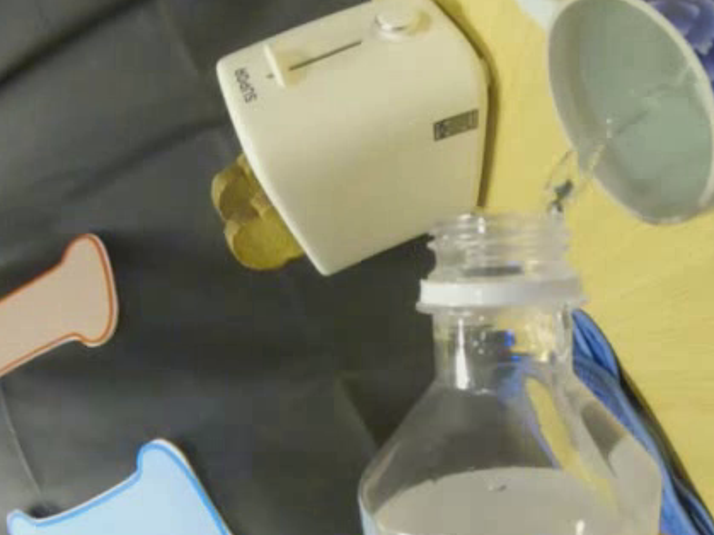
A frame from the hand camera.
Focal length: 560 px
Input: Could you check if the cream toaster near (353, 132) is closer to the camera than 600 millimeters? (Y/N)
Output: Y.
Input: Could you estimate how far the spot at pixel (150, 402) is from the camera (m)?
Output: Somewhere near 0.529 meters.
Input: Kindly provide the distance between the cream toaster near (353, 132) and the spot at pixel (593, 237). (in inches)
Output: Best guess: 6.8 inches.
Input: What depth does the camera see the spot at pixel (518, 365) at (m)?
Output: I'd estimate 0.100 meters.
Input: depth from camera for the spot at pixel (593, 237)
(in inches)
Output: The depth is 13.1 inches.
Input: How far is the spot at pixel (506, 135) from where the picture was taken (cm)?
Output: Around 37.4 centimeters.
